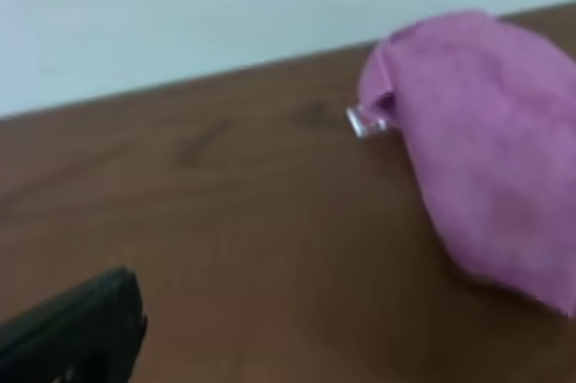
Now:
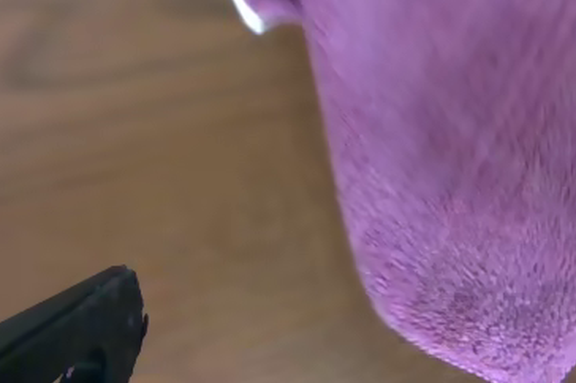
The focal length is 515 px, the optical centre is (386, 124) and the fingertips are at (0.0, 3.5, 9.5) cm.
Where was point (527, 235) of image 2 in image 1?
[544, 225]
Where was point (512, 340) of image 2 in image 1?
[545, 277]
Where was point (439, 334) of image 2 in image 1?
[503, 273]
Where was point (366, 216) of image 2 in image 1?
[448, 215]
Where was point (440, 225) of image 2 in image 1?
[493, 219]
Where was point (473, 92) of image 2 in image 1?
[499, 157]
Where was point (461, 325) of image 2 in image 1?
[515, 268]
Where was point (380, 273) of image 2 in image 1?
[461, 242]
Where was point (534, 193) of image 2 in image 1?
[543, 206]
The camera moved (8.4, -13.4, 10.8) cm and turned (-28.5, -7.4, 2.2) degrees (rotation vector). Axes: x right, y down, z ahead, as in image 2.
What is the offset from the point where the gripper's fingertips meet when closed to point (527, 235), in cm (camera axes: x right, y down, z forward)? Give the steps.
Same point in image 1: (544, 225)
Lens distortion: small
Corrected for the turn = (544, 225) rotated by (28.5, 7.4, -2.2) degrees = (627, -48)
Shift in y = -48 - 235 = -283 px
Pixels from centre = -48 - 124 = -172 px
Depth = (focal length · move down - pixels from centre · move ahead) / shift = (515 · (-13.4) - (-172) · 10.8) / (-283) = (-6901 - (-1857.6)) / (-283) = -5043.4 / (-283) = 17.8 cm
Right of the camera = (x - centre x) · depth / focal length = (527 - 386) · 17.8 / 515 = 4.9 cm
Down from the camera = (y - centre y) · depth / focal length = (235 - 124) · 17.8 / 515 = 3.8 cm
From the fingertips = (right, down, depth) - fingertips = (4.9, 3.8, 17.8) - (0.0, 3.5, 9.5) = (4.9, 0.3, 8.3) cm
Is that point where the fingertips would close? no
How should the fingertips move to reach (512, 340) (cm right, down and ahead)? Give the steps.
Same point in image 1: (545, 277)
Lens distortion: small
Corrected for the turn = (545, 277) rotated by (28.5, 7.4, -2.2) degrees = (620, 8)
Shift in y = 8 - 340 = -332 px
Pixels from centre = 8 - 124 = -116 px
Depth = (focal length · move down - pixels from centre · move ahead) / shift = (515 · (-13.4) - (-116) · 10.8) / (-332) = (-6901 - (-1252.8)) / (-332) = -5648.2 / (-332) = 17.0 cm
Right of the camera = (x - centre x) · depth / focal length = (512 - 386) · 17.0 / 515 = 4.2 cm
Down from the camera = (y - centre y) · depth / focal length = (340 - 124) · 17.0 / 515 = 7.1 cm
From the fingertips = (right, down, depth) - fingertips = (4.2, 7.1, 17.0) - (0.0, 3.5, 9.5) = (4.2, 3.6, 7.5) cm
Is that point where the fingertips would close? no
